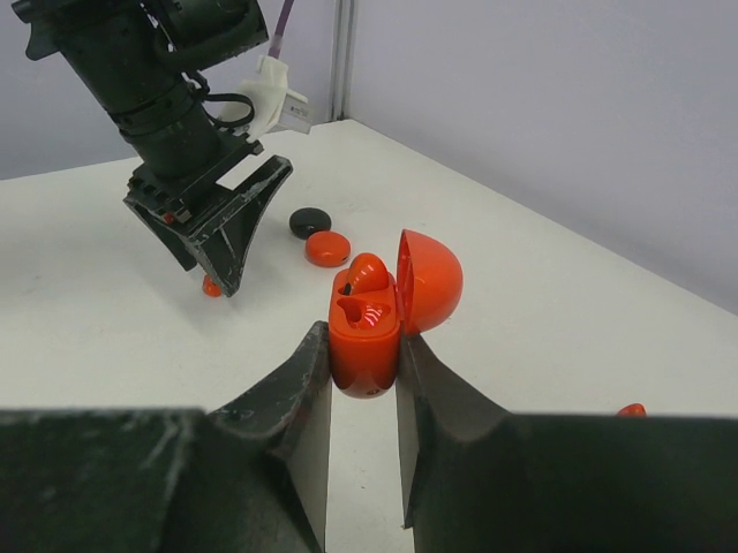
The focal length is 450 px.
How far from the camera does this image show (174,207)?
1.032 ft

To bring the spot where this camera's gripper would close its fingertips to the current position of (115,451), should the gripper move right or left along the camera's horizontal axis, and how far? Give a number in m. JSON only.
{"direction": "left", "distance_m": 0.017}

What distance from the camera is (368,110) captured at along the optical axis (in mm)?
870

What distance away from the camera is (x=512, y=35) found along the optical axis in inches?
24.29

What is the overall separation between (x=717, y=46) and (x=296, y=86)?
2.112 ft

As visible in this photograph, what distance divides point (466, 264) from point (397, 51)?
45.9cm

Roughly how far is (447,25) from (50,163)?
62.3cm

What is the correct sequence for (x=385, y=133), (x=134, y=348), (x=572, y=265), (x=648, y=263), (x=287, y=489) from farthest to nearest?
(x=385, y=133)
(x=648, y=263)
(x=572, y=265)
(x=134, y=348)
(x=287, y=489)

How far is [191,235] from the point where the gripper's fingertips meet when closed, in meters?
0.216

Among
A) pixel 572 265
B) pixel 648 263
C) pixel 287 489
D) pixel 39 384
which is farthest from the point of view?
pixel 648 263

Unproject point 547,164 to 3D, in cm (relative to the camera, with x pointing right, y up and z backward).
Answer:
(25.4, 16.6, -64.3)

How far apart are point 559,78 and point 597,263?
250mm

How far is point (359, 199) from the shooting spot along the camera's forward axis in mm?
612

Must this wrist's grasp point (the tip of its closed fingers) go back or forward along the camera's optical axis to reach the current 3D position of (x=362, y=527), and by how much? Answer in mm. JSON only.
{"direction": "forward", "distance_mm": 126}

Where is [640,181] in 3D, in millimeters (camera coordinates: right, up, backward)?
(340, 124, -560)

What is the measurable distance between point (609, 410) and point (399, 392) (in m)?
0.320

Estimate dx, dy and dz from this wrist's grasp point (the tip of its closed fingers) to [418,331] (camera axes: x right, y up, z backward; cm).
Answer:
(1.4, 0.3, 2.6)

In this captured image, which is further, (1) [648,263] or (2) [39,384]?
(1) [648,263]

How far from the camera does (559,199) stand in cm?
64.7

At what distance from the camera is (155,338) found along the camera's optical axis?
0.372 m

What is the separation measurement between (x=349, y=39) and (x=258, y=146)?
0.604 metres

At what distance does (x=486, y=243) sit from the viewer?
1.846ft

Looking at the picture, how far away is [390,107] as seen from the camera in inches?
32.58

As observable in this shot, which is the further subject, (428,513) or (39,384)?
(39,384)

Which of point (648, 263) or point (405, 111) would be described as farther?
point (405, 111)

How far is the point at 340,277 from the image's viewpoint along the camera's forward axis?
0.475 ft

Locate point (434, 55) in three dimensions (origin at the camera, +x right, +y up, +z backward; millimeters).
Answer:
(102, 362, -721)
